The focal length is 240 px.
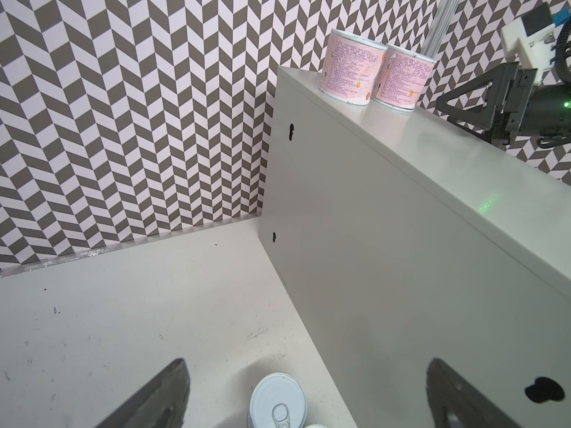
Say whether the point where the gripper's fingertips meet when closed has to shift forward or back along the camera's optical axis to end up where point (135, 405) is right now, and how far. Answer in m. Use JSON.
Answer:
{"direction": "back", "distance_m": 0.022}

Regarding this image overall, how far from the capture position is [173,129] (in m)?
0.48

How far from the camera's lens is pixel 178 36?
416 mm

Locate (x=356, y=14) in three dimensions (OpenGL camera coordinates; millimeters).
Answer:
(160, 409, -550)

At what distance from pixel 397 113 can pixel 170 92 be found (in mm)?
383

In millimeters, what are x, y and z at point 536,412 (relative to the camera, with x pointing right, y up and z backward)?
(177, -130, -144)

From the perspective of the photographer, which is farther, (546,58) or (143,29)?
(143,29)

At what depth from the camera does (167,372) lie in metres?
0.08

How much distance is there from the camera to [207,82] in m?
0.47

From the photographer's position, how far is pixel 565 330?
0.423ft

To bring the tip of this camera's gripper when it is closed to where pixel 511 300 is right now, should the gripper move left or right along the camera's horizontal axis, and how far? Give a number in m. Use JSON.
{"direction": "right", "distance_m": 0.154}

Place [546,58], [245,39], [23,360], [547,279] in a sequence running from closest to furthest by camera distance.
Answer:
1. [547,279]
2. [546,58]
3. [23,360]
4. [245,39]

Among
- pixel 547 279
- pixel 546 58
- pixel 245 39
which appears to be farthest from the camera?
pixel 245 39

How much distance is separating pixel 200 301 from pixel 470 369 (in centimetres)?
41.6

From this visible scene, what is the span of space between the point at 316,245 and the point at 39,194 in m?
0.48

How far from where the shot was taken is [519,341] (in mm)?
151

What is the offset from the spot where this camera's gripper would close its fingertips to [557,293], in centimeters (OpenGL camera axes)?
(16.3, 1.3, -4.3)

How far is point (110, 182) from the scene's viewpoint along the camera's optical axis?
0.48 m

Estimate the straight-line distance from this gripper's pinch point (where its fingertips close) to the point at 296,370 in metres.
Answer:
0.35

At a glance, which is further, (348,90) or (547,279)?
(348,90)

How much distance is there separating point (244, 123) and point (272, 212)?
19.9 cm

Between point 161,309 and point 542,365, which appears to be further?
point 161,309

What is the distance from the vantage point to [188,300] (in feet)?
1.48

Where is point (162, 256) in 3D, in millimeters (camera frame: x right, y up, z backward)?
(-256, -88, -515)

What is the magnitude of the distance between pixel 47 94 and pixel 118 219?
22.1cm

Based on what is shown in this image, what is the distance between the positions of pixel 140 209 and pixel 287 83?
15.51 inches

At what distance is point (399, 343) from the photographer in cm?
24.5
